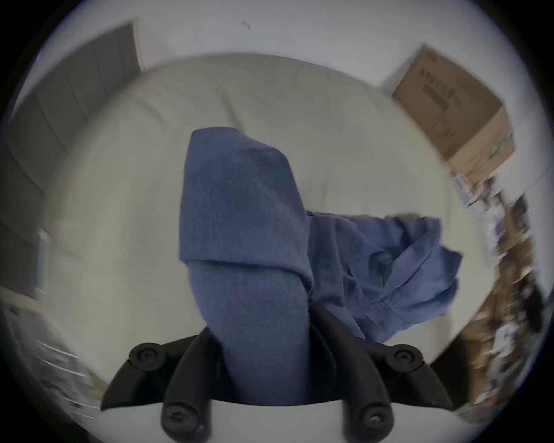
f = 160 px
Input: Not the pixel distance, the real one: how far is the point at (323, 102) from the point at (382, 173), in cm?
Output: roughly 25 cm
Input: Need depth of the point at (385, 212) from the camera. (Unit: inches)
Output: Looks like 9 in.
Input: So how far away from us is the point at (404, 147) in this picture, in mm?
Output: Approximately 343 mm.
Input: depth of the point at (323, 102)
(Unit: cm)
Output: Around 36 cm.
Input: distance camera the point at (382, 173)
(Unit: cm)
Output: Maybe 28 cm.
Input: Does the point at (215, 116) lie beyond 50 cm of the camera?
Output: nope
